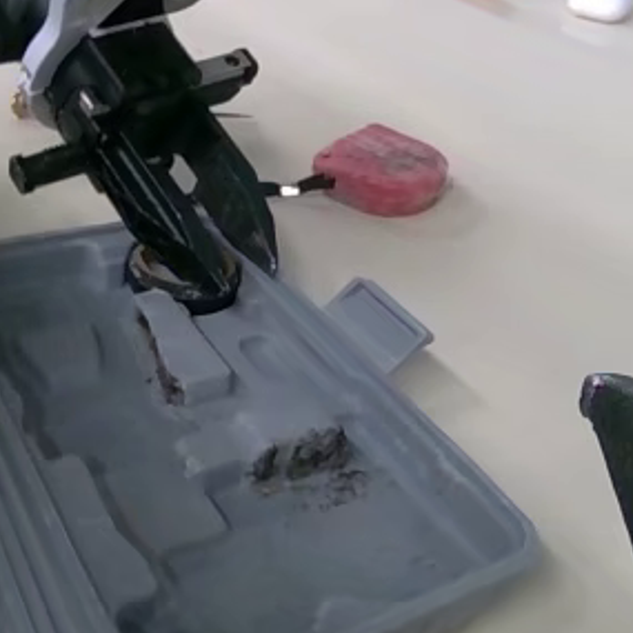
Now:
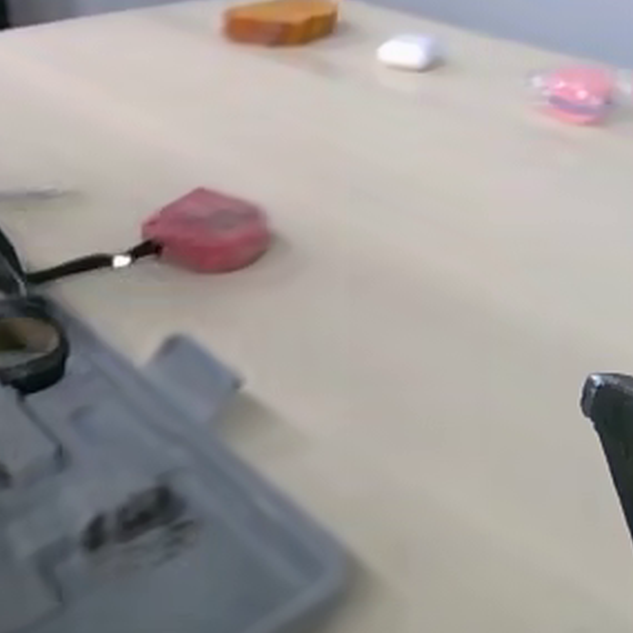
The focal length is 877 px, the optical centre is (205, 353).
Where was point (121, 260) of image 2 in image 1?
[289, 191]
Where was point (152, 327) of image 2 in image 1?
[323, 264]
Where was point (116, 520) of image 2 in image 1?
[290, 455]
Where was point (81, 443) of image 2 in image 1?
[252, 371]
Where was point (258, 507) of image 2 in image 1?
[437, 464]
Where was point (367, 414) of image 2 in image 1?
[550, 382]
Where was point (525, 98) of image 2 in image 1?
out of view
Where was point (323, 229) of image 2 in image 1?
[505, 182]
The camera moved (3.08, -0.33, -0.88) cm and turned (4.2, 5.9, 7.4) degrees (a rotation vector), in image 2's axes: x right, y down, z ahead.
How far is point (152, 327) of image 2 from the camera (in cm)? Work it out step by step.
Same point in image 1: (323, 264)
Lens distortion: small
Without the rotation = (323, 264) rotated by (-4.2, -5.9, -7.4) degrees = (224, 320)
Disparity in x = 224 - 152 = 72 px
Pixels from centre = 224 - 205 = 19 px
Depth = (focal length * move right - pixels from centre * move ahead) / disparity = (877 * 3.08 - 19 * (-0.88)) / 72 = (2701.16 - (-16.72)) / 72 = 2717.88 / 72 = 37.7 cm
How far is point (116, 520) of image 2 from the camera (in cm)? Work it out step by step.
Same point in image 1: (290, 455)
Lens distortion: small
Without the rotation = (290, 455) rotated by (-4.2, -5.9, -7.4) degrees = (217, 514)
Disparity in x = 217 - 116 = 101 px
Pixels from centre = 217 - 205 = 12 px
Depth = (focal length * move right - pixels from centre * move ahead) / disparity = (877 * 3.08 - 12 * (-0.88)) / 101 = (2701.16 - (-10.56)) / 101 = 2711.72 / 101 = 26.8 cm
